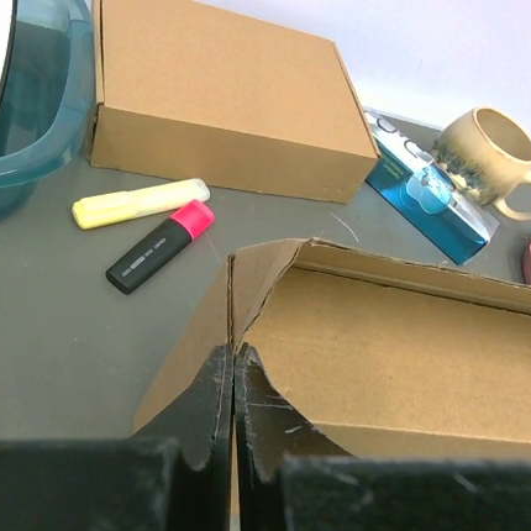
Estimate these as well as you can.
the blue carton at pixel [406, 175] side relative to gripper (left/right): right
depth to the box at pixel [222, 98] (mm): 413
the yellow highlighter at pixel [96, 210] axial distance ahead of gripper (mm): 203
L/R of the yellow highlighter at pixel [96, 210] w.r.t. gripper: left
